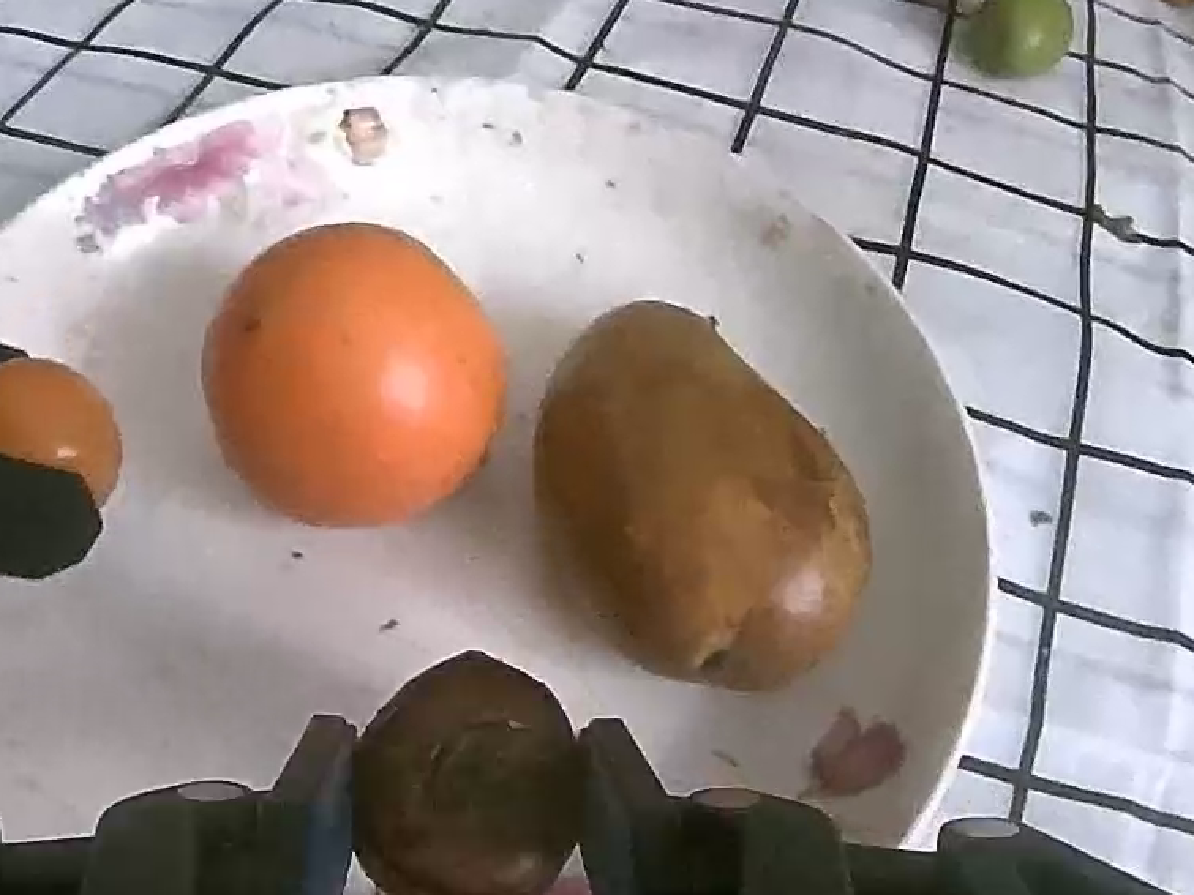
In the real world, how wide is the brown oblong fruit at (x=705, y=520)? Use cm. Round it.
5 centimetres.
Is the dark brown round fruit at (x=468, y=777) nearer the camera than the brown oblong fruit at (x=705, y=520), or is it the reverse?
The dark brown round fruit.
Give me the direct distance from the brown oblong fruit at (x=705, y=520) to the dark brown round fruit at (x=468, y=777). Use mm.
65 millimetres.
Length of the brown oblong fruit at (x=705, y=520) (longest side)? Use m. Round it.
0.07 metres.
